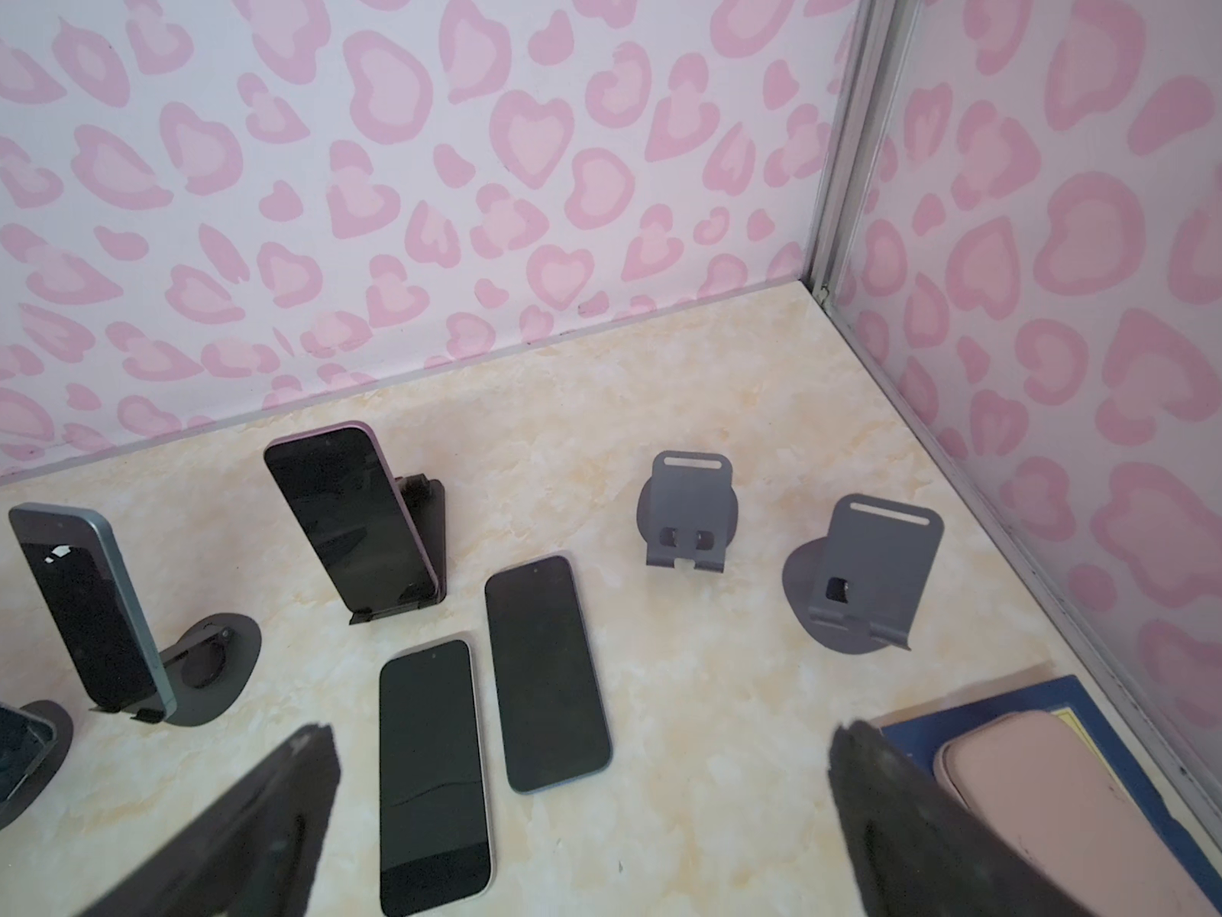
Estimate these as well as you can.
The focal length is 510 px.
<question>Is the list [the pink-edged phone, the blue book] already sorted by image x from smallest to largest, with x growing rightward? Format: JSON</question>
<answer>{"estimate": "yes"}</answer>
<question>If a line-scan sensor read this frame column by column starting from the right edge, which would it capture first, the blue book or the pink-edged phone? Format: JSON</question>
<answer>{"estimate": "the blue book"}</answer>
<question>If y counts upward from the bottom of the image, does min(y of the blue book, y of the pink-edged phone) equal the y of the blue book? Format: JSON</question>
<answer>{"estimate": "yes"}</answer>
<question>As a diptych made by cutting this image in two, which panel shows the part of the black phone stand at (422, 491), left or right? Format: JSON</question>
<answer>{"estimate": "left"}</answer>
